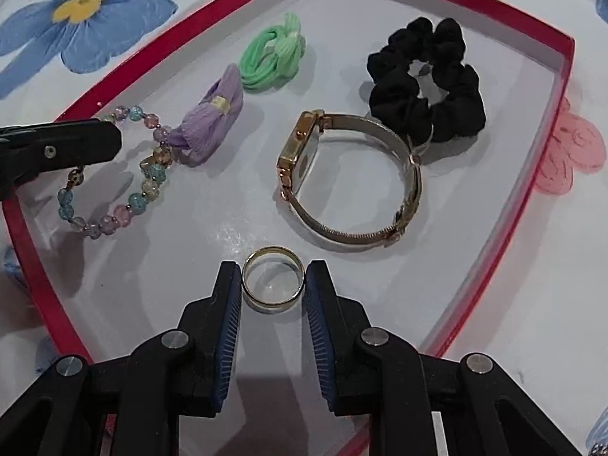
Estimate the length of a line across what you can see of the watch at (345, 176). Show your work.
Actual span ≈ 5.8 cm
Edges: (283, 146), (415, 211)
Apparent span = √((415 - 283)² + (211 - 146)²) = 147 px
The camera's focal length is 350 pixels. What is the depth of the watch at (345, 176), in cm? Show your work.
Depth = focal length × actual span / apparent span = 350 × 5.8 / 147 = 13.8 cm
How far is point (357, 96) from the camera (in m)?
0.18
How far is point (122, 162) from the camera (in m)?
0.18
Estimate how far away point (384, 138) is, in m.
0.15
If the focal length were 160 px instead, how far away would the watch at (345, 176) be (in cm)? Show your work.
Depth = focal length × actual span / apparent span = 160 × 5.8 / 147 = 6.3 cm
